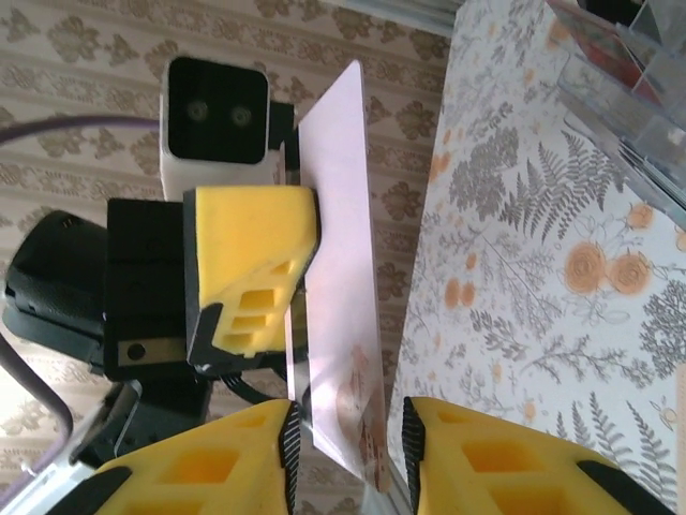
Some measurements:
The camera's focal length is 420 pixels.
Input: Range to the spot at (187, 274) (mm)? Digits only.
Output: 124
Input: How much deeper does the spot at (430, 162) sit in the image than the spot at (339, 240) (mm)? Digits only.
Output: 636
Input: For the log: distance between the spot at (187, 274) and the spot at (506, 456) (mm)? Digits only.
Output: 96
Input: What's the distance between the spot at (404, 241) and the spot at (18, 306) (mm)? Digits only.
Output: 588
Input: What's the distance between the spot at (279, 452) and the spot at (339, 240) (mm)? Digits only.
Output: 46
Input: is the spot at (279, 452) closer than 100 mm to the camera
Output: Yes.
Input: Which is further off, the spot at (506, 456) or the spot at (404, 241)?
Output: spot at (404, 241)
